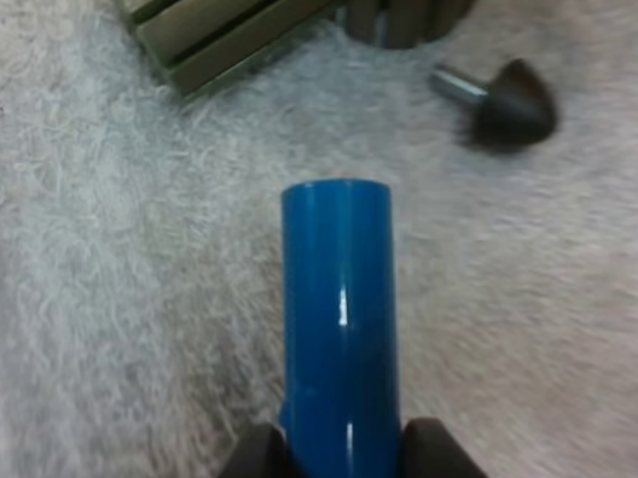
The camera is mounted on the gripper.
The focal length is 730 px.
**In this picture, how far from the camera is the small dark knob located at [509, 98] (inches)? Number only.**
6.2

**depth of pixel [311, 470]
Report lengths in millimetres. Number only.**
90

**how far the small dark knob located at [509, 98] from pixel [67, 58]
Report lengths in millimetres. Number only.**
102

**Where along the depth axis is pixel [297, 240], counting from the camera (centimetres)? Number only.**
9.7

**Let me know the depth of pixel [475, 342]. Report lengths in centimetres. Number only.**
16.5

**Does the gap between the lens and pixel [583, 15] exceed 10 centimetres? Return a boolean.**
True

